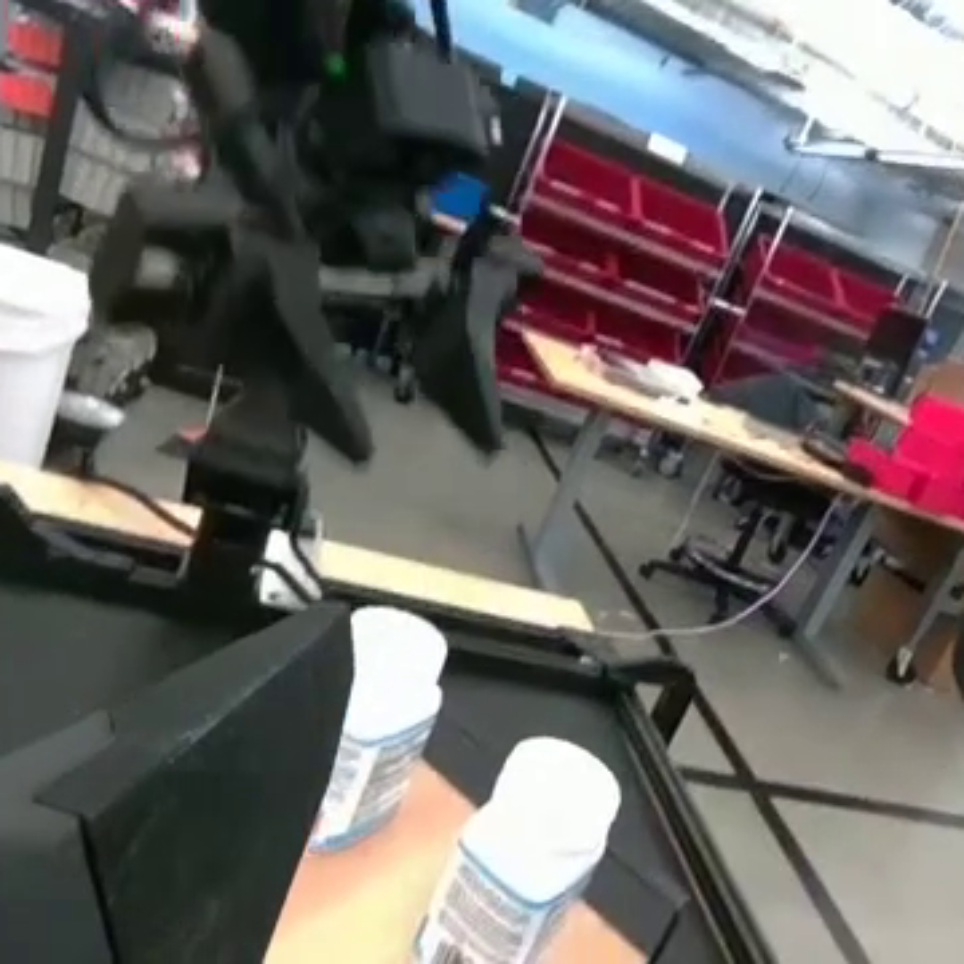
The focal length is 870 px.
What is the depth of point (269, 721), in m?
0.084
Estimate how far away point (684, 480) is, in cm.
514.9
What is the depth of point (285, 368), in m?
0.304
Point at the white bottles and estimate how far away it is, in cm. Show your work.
Pixel: (378, 710)
Opposite edges: (363, 837), (406, 611)
Size in the image = √((406 − 363)² + (837 − 611)²) = 230 px
Actual size ≈ 8.9 cm
Distance = focal length × actual size ÷ size in the image = 870 × 8.9 ÷ 230 = 33.7 cm
